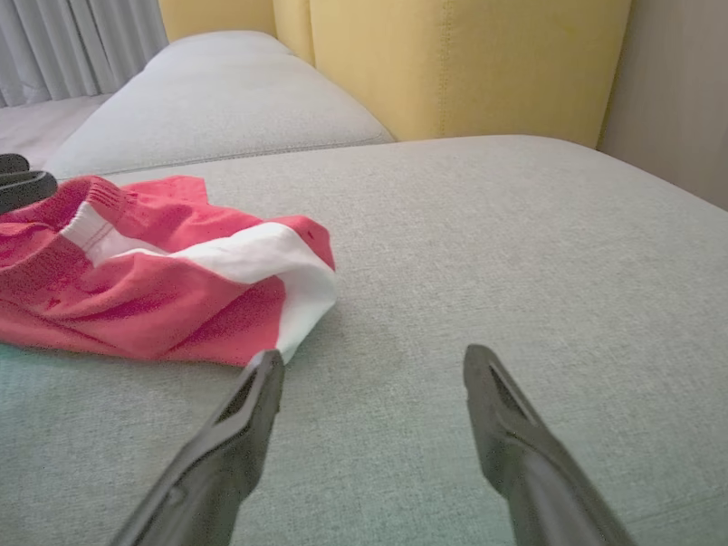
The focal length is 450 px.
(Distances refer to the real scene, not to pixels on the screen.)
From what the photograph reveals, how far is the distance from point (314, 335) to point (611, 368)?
15.4 centimetres

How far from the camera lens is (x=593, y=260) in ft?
0.961

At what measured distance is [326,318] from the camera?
0.811 feet

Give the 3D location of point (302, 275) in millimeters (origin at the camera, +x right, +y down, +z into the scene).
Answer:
(-29, 2, 212)

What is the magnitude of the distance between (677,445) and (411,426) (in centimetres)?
12.2

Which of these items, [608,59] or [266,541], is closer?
[266,541]

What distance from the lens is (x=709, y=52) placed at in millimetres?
581

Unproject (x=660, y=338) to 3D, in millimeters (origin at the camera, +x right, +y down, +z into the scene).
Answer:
(161, 35, 237)

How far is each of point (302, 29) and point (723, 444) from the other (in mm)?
1827

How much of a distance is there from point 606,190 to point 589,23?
39.5 centimetres

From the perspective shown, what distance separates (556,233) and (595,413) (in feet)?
0.507

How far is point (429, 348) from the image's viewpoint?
0.759 ft

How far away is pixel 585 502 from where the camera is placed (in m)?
0.063

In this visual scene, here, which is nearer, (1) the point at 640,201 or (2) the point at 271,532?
(2) the point at 271,532

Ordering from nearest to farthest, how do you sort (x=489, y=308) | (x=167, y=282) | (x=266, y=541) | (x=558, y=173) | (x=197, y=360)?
(x=266, y=541) < (x=167, y=282) < (x=197, y=360) < (x=489, y=308) < (x=558, y=173)

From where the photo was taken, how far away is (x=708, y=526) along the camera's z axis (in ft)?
0.561

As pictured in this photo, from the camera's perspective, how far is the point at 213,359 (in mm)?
214

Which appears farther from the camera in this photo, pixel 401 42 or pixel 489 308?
pixel 401 42

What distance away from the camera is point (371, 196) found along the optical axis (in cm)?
37.2

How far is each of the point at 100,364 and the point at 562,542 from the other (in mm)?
230

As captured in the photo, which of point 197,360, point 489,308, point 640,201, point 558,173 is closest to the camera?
point 197,360

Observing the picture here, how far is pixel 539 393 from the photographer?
20.9 centimetres

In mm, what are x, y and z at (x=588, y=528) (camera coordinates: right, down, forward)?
(32, 36, 59)
